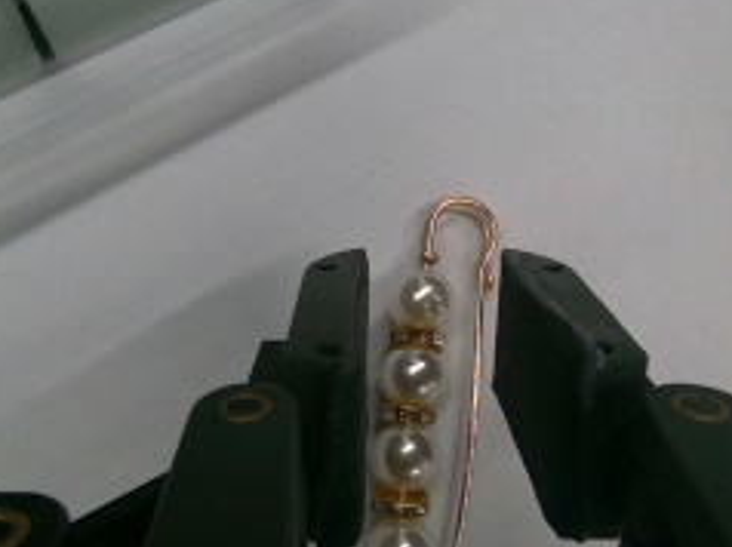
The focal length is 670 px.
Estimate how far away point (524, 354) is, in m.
0.091
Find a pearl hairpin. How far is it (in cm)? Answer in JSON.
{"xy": [404, 450], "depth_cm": 11.4}
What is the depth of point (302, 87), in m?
0.130
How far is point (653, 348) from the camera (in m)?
0.133
